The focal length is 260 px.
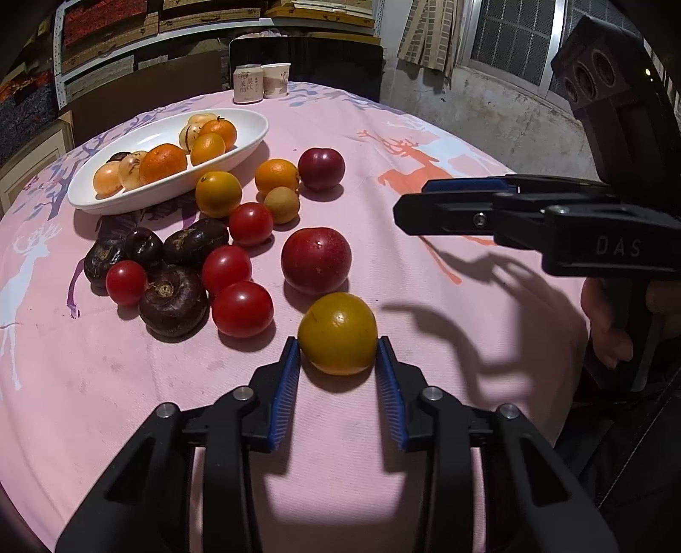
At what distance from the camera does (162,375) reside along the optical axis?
0.354ft

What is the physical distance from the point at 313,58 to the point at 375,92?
57.0 centimetres

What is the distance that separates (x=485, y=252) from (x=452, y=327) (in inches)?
3.55

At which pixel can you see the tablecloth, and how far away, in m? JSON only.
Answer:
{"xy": [425, 127], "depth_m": 0.387}

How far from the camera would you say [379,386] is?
12.0 centimetres

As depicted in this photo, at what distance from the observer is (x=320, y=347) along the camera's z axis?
0.106 m

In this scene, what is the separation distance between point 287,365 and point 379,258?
103mm

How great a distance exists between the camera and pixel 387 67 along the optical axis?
1.343 meters

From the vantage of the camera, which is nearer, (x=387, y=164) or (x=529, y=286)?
(x=529, y=286)

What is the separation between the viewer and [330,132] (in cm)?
32.7

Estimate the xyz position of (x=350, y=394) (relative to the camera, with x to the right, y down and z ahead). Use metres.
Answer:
(0.006, 0.054, 0.116)

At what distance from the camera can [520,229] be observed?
7.0cm

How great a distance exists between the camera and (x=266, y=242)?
17.8cm

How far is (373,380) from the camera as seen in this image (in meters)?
0.122

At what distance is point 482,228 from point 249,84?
1.828ft

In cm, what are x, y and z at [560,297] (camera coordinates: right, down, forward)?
(19.9, 1.5, 16.8)

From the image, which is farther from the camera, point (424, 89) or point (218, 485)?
point (424, 89)

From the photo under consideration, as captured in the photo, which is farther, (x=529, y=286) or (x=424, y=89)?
(x=424, y=89)
